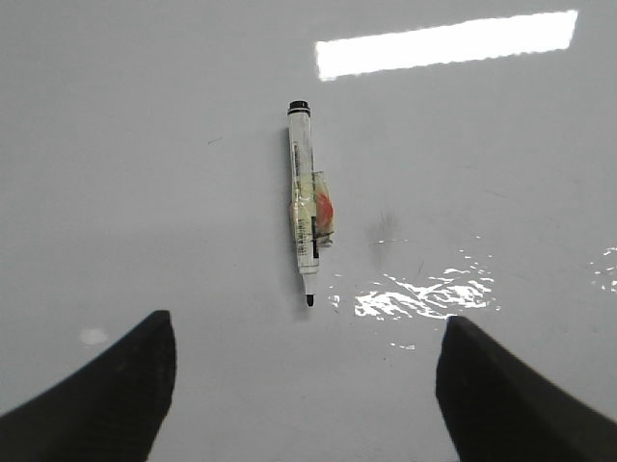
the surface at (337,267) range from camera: 13 inches
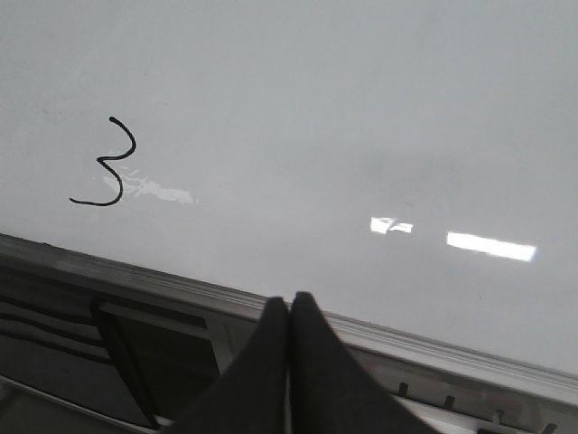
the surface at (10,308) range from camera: 21 inches
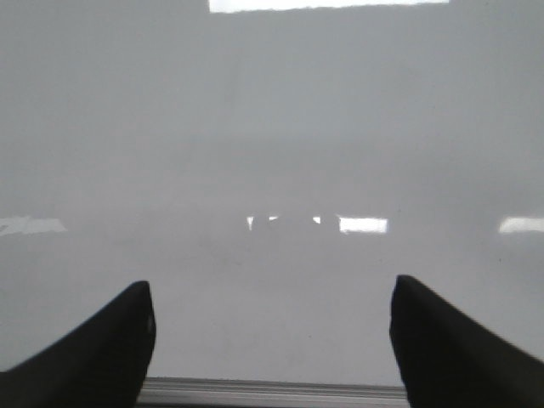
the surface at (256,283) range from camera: 12 inches
